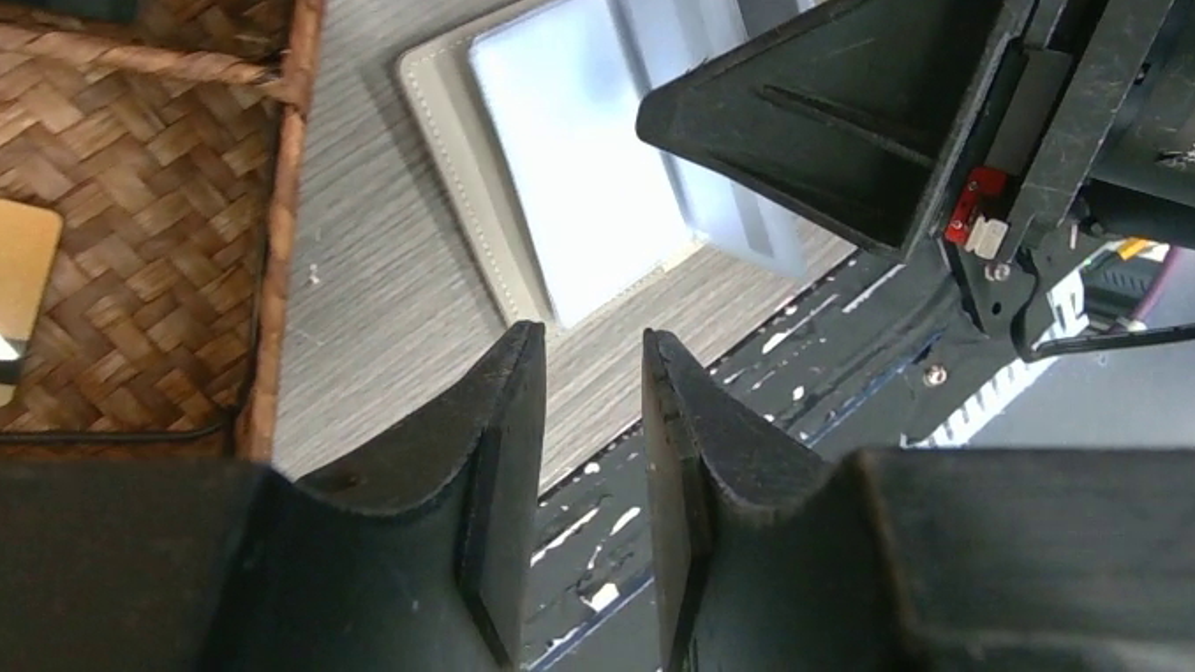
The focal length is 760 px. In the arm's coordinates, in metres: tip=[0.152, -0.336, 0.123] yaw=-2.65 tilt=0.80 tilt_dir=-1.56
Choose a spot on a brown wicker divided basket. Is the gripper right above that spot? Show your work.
Brown wicker divided basket: pixel (127, 126)
Going straight down, the gripper lands at: (451, 252)
Error right in the picture ~ -0.086 m
Error up in the picture ~ 0.041 m
Picture right, in the arm's axes = (cos(yaw), sin(yaw)) = (cos(-2.65), sin(-2.65)) = (-0.882, -0.472)
Picture up, in the arm's axes = (-sin(yaw), cos(yaw)) = (0.472, -0.882)
Move = error right * picture right + error up * picture up = -0.086 * (-0.882, -0.472) + 0.041 * (0.472, -0.882) = (0.095, 0.004) m
Target = tip + move = (0.152, -0.336) + (0.095, 0.004) = (0.247, -0.332) m
Length of the move = sqrt(0.095**2 + 0.004**2) = 0.095 m
Lined up (within 0.02 m)? 0.095 >= 0.02, so no
